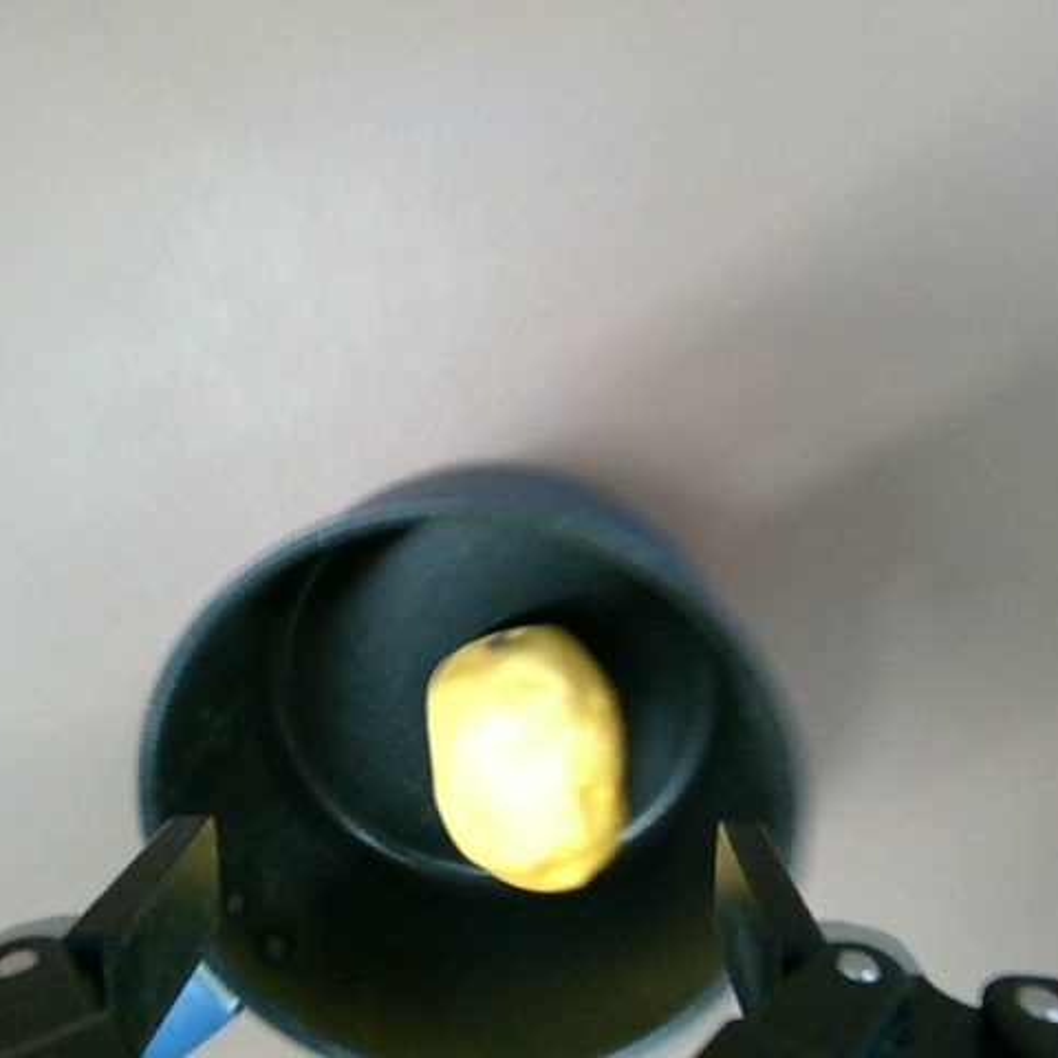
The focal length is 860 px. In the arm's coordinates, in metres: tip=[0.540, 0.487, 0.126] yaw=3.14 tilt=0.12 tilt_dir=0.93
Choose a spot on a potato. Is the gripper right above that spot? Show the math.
Potato: pixel (527, 757)
Spot straight below the gripper: (513, 677)
Offset right in the image ~ 0.004 m
Offset up in the image ~ -0.022 m
Image right, in the arm's axes = (cos(yaw), sin(yaw)) = (cos(3.14), sin(3.14)) = (-1.000, 0.002)
Image up, in the arm's axes = (-sin(yaw), cos(yaw)) = (-0.002, -1.000)
Move = offset right * image right + offset up * image up = 0.004 * (-1.000, 0.002) + (-0.022) * (-0.002, -1.000) = (-0.004, 0.022) m
Goal = tip + move = (0.540, 0.487) + (-0.004, 0.022) = (0.536, 0.509) m
Length of the move = sqrt((-0.004)**2 + 0.022**2) = 0.022 m
Lined up (within 0.02 m)? 0.022 >= 0.02, so no
